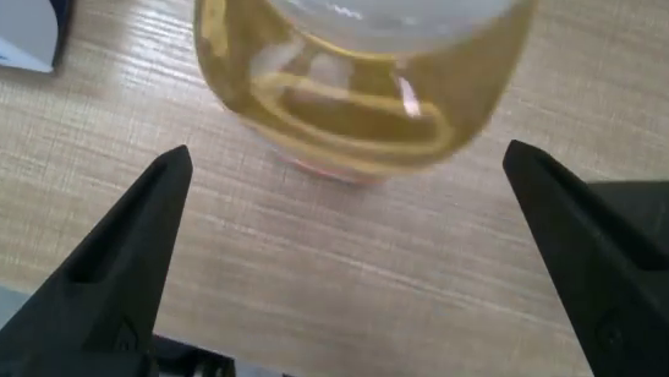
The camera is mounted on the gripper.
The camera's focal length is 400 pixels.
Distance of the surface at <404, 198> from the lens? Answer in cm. ~20.6 centimetres.
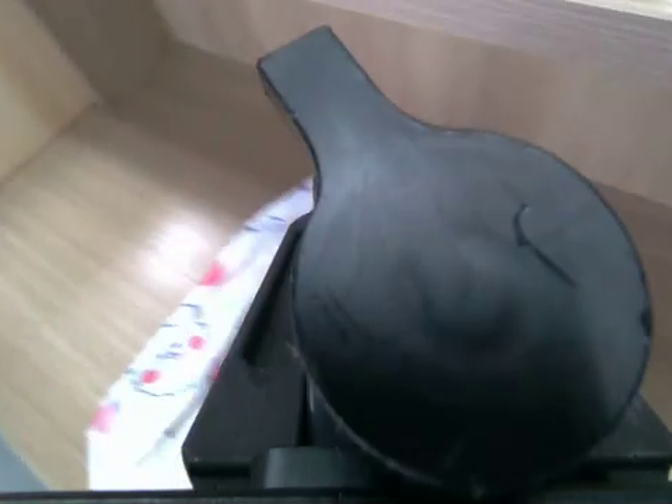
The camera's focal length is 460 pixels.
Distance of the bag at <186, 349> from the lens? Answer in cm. ~35.9 centimetres.
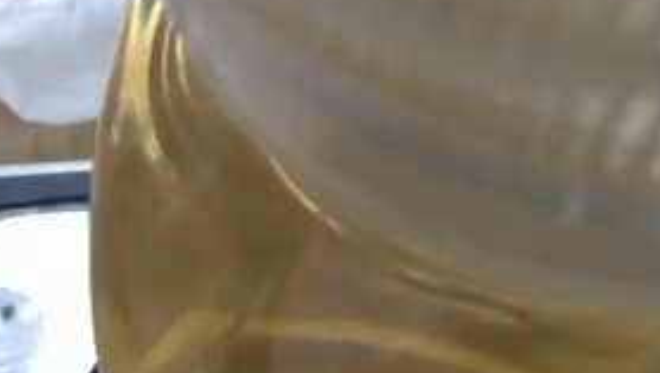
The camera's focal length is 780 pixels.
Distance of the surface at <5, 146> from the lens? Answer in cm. ~28.7 centimetres.
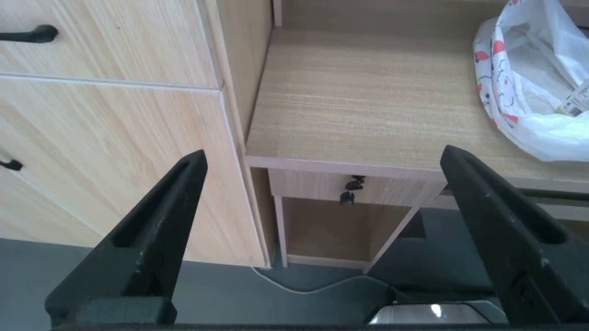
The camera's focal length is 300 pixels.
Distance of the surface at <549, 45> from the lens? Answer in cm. ~53.4 centimetres.
